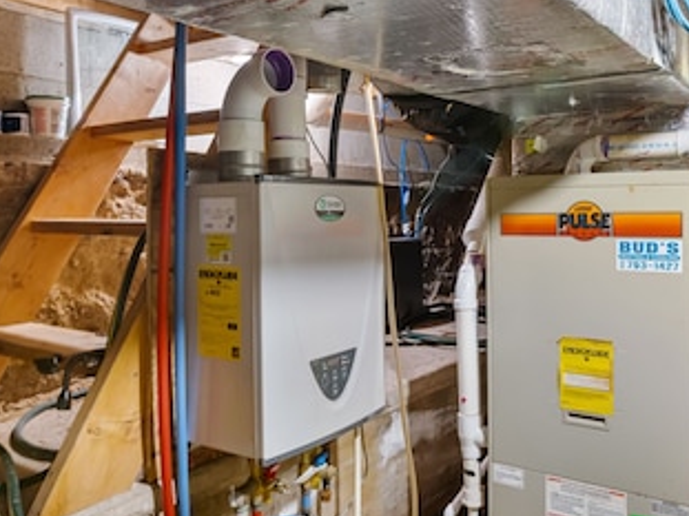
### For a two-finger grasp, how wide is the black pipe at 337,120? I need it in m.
0.023 m.

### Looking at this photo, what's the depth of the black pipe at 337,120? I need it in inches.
76.8 in.

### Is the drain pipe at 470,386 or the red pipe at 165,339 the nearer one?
The red pipe.

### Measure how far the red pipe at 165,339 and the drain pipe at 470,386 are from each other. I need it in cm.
90.1 cm.

